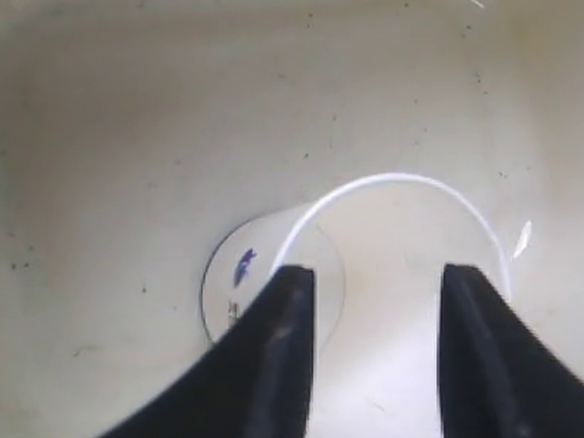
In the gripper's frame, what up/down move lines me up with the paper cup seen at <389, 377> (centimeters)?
Go 7.9 centimeters down.
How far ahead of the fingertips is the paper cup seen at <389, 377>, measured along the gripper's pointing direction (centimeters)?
Around 7.9 centimeters forward.
